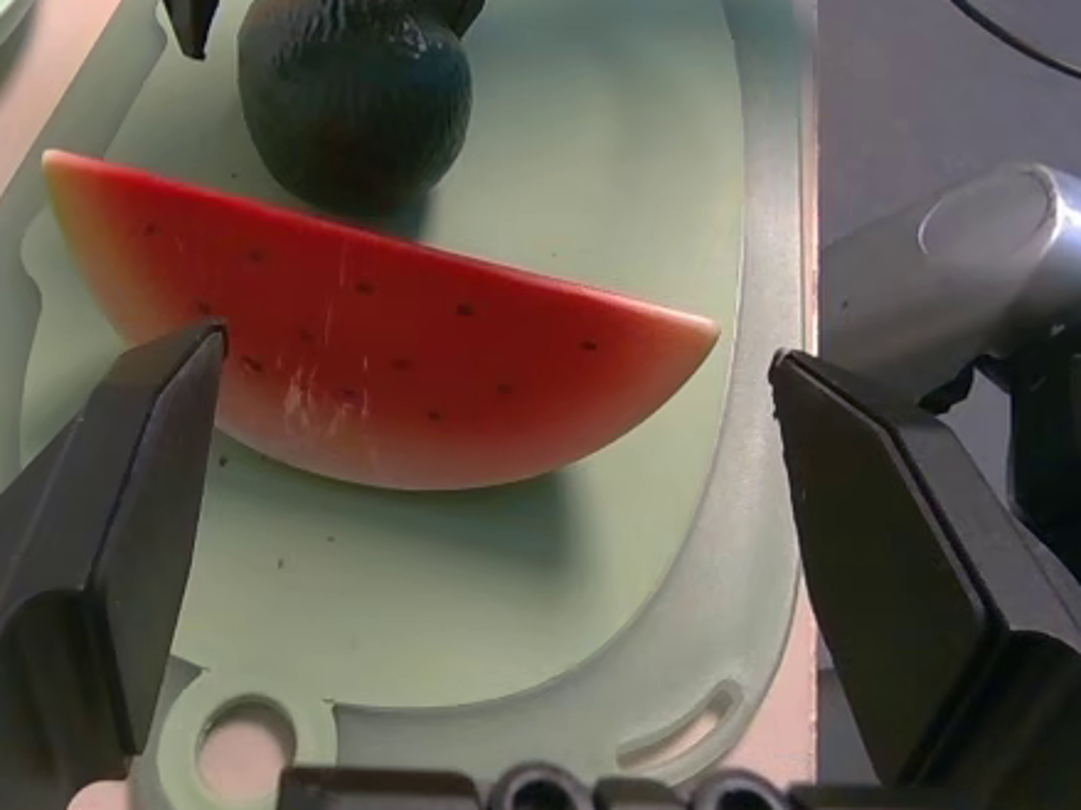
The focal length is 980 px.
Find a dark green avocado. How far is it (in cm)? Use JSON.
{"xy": [355, 82], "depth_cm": 23.9}
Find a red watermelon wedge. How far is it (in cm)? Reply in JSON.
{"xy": [395, 363], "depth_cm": 18.3}
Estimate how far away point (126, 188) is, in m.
0.176
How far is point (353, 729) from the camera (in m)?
0.188
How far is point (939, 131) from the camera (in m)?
1.293
